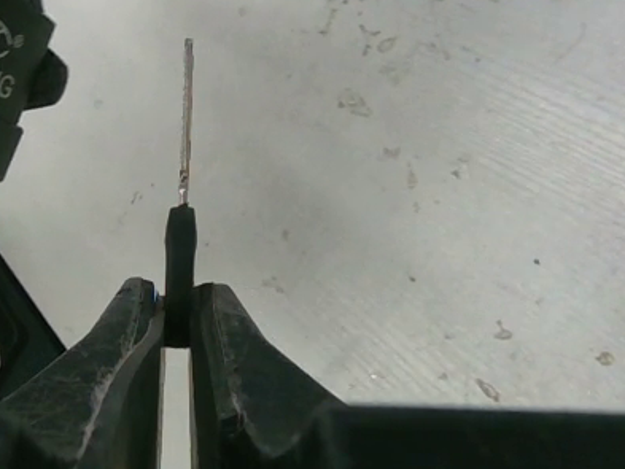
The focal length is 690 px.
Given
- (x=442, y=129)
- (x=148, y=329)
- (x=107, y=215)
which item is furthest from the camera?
(x=107, y=215)

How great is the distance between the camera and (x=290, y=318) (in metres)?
0.351

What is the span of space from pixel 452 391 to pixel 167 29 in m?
0.279

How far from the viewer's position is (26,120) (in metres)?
0.499

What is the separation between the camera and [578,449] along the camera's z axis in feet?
0.118

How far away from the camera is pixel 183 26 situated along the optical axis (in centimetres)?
42.5

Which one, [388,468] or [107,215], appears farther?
[107,215]

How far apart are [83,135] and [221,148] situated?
127mm

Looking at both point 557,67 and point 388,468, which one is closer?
point 388,468

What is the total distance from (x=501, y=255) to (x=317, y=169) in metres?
0.101

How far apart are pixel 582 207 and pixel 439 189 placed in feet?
0.191

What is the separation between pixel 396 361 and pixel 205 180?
0.496 feet

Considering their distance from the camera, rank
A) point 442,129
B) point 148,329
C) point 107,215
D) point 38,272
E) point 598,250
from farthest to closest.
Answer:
point 38,272 → point 107,215 → point 442,129 → point 598,250 → point 148,329

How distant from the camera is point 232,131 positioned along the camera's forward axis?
39.0cm

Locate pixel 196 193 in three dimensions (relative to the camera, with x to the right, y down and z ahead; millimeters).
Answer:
(-68, -24, 396)

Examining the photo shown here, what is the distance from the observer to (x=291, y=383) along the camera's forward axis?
0.295ft

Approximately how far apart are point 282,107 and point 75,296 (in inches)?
7.37

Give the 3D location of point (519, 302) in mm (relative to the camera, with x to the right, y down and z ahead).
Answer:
(81, 27, 297)

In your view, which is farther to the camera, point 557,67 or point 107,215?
point 107,215

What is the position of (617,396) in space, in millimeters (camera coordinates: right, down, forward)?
(109, 59, 275)

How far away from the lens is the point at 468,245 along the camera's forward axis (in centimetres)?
31.1

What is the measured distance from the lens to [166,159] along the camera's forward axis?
0.414 metres

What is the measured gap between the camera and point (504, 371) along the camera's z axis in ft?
0.971
